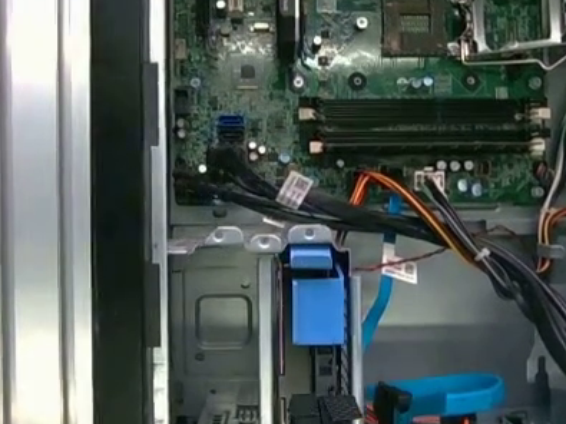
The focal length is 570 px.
Prompt: For this image, determine the depth of point (413, 60). Use centimeters.
Response: 37.1 centimetres

Prompt: Do you think point (337, 420) or point (205, 355) is closer to the camera?
Response: point (337, 420)

Prompt: Estimate how far from the lens point (102, 143) is. Use centimeters.
Response: 20.8 centimetres

